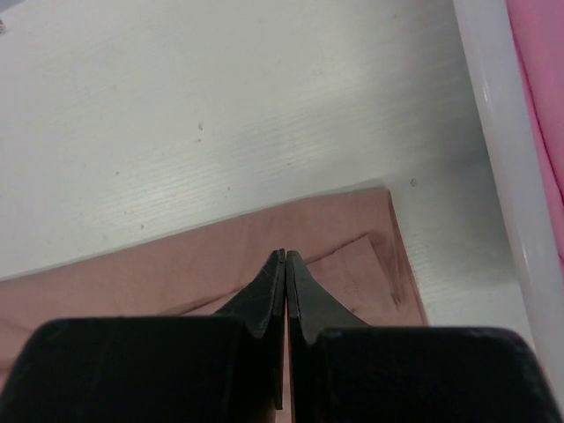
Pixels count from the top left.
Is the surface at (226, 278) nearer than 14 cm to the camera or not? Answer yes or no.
No.

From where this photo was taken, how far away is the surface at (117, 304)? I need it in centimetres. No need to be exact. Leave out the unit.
26

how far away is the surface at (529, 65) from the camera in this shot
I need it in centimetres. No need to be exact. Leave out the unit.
12

